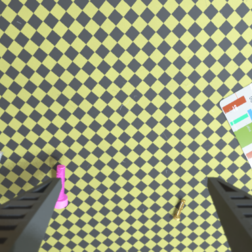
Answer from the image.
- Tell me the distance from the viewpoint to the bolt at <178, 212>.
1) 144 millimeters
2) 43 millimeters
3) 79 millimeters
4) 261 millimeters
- 4
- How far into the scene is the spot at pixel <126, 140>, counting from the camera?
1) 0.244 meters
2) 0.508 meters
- 1
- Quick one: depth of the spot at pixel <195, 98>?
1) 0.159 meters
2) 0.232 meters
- 2
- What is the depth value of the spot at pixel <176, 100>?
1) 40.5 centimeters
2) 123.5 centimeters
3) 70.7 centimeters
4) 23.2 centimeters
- 4
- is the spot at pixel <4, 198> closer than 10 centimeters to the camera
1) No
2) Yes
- 1
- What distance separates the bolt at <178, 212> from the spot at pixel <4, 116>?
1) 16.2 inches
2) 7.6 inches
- 2
